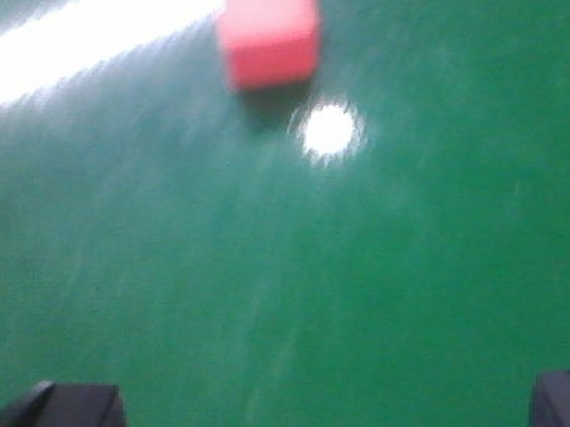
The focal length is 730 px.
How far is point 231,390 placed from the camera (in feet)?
0.90

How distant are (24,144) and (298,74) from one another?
4.49 inches

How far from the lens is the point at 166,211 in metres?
0.29

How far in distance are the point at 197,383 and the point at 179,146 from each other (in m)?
0.10

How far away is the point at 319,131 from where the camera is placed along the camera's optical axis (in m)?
0.30

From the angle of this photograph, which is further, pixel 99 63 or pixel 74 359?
pixel 99 63

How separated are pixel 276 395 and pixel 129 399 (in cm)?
5.4

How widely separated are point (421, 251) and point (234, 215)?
0.07 metres

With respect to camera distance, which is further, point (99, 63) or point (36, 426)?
point (99, 63)

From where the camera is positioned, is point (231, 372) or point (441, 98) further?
point (441, 98)

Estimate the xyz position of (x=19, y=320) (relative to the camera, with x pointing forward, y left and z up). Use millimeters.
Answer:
(284, 100, -41)

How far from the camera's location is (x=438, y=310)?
0.28m

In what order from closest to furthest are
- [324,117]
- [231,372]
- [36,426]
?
1. [36,426]
2. [231,372]
3. [324,117]

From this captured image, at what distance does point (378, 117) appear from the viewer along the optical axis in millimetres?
303

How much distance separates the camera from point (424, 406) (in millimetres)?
270

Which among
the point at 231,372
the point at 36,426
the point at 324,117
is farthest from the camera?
the point at 324,117

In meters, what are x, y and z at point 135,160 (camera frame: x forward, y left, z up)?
(0.301, 0.060, 0.021)

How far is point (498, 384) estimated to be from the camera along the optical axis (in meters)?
0.27

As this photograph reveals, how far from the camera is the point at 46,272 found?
0.29 meters

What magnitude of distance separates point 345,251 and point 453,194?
5.0 cm

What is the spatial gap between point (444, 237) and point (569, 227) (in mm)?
50

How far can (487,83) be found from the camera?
12.02 inches

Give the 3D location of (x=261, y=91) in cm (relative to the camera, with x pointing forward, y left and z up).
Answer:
(30.8, 1.0, 5.1)
